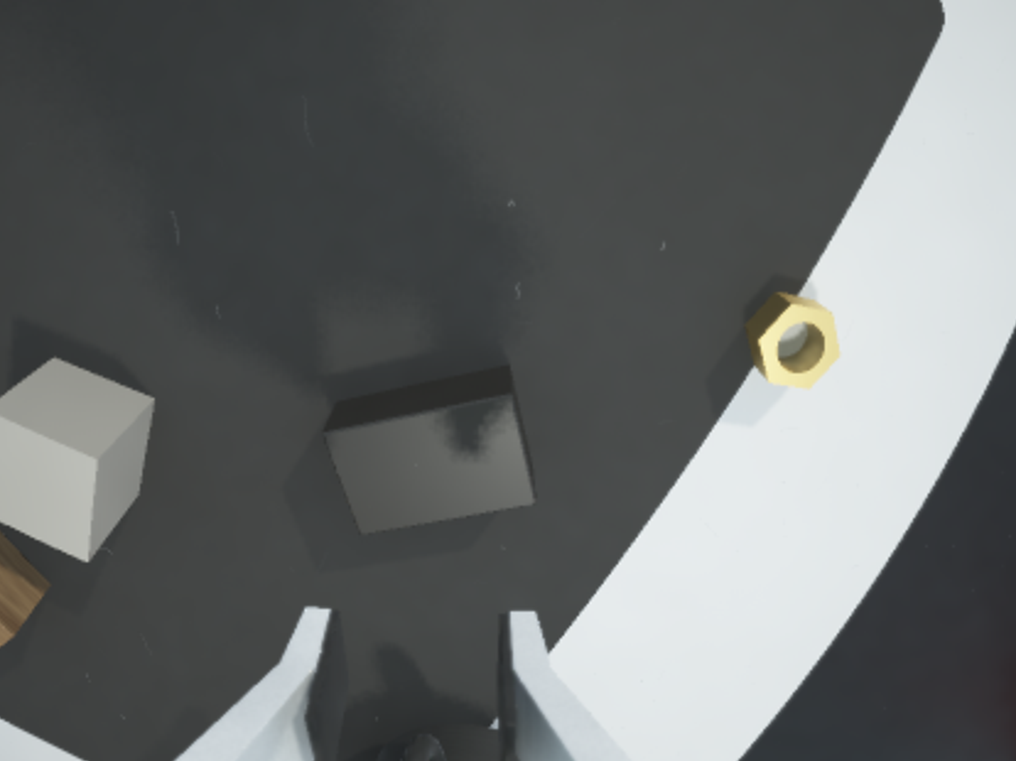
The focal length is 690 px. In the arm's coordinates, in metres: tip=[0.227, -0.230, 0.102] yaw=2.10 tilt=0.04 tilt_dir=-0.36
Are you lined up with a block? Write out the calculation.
Block: at (433, 450)
Going straight down, the gripper lands at: (439, 491)
Offset right in the image ≈ -0.001 m
Offset up in the image ≈ 0.014 m
Image right, in the arm's axes = (cos(yaw), sin(yaw)) = (cos(2.10), sin(2.10)) = (-0.505, 0.863)
Image up, in the arm's axes = (-sin(yaw), cos(yaw)) = (-0.863, -0.505)
Move = offset right · image right + offset up · image up = -0.001 · (-0.505, 0.863) + 0.014 · (-0.863, -0.505) = (-0.012, -0.008) m
Target = tip + move = (0.227, -0.230) + (-0.012, -0.008) = (0.215, -0.238) m
Distance to move = √((-0.012)² + (-0.008)²) = 0.014 m
Lined up (within 0.02 m)? 0.014 < 0.02, so yes
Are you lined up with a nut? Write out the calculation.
Nut: at (808, 354)
Going straight down, the gripper lands at: (439, 491)
Offset right in the image ≈ 0.117 m
Offset up in the image ≈ 0.041 m
Image right, in the arm's axes = (cos(yaw), sin(yaw)) = (cos(2.10), sin(2.10)) = (-0.505, 0.863)
Image up, in the arm's axes = (-sin(yaw), cos(yaw)) = (-0.863, -0.505)
Move = offset right · image right + offset up · image up = 0.117 · (-0.505, 0.863) + 0.041 · (-0.863, -0.505) = (-0.094, 0.080) m
Target = tip + move = (0.227, -0.230) + (-0.094, 0.080) = (0.133, -0.150) m
Distance to move = √((-0.094)² + 0.080²) = 0.123 m
Lined up (within 0.02 m)? 0.123 ≥ 0.02, so no
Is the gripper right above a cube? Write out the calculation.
Cube: at (65, 455)
Going straight down, the gripper lands at: (439, 491)
Offset right in the image ≈ -0.111 m
Offset up in the image ≈ 0.021 m
Image right, in the arm's axes = (cos(yaw), sin(yaw)) = (cos(2.10), sin(2.10)) = (-0.505, 0.863)
Image up, in the arm's axes = (-sin(yaw), cos(yaw)) = (-0.863, -0.505)
Move = offset right · image right + offset up · image up = -0.111 · (-0.505, 0.863) + 0.021 · (-0.863, -0.505) = (0.038, -0.106) m
Target = tip + move = (0.227, -0.230) + (0.038, -0.106) = (0.265, -0.336) m
Distance to move = √(0.038² + (-0.106)²) = 0.113 m
Lined up (within 0.02 m)? 0.113 ≥ 0.02, so no
